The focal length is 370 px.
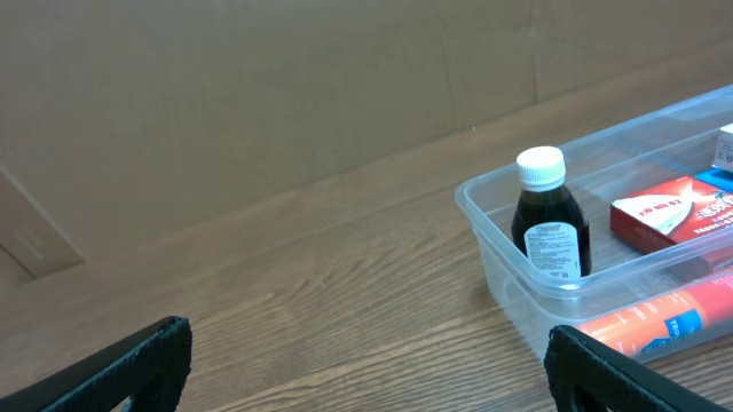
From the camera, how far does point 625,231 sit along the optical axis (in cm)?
31.0

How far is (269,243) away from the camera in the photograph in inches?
19.42

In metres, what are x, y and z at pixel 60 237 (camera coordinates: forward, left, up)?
(0.588, 0.493, -0.048)

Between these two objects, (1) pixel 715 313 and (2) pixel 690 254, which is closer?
(2) pixel 690 254

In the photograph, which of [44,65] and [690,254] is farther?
[44,65]

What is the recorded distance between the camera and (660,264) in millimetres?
191

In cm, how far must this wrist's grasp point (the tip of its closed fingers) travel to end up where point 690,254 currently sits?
19.5

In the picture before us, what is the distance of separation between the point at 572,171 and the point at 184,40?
1.612 feet

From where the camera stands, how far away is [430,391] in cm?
25.7

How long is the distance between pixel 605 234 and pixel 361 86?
38.1 cm

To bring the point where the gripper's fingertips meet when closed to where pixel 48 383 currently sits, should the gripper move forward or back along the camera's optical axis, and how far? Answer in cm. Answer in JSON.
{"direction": "back", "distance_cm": 3.5}

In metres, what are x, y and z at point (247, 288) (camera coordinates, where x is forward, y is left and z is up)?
(0.421, 0.136, -0.092)

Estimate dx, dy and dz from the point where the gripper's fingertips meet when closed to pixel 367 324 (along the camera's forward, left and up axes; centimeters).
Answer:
(23.0, 0.0, -6.9)

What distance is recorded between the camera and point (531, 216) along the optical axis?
26.3 cm

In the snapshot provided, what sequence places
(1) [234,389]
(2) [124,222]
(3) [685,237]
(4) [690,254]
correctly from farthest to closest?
(2) [124,222], (1) [234,389], (3) [685,237], (4) [690,254]

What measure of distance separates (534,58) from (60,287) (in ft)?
2.70

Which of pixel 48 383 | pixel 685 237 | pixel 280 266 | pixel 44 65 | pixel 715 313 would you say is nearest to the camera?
pixel 48 383

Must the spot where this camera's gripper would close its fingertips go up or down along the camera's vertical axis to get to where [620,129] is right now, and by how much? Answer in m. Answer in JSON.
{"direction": "up", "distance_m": 0.096}

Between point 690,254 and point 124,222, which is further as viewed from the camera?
point 124,222

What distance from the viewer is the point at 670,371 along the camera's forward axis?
22.2 centimetres

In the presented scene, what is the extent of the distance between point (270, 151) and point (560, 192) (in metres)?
0.44

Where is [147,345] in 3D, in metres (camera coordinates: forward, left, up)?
(0.078, 0.047, -0.029)

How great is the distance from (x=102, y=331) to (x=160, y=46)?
1.203 feet

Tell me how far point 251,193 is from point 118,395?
1.841ft

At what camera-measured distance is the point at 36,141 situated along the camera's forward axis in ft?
1.70

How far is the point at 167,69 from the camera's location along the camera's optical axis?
0.50 metres

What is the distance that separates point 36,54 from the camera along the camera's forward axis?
1.538 feet
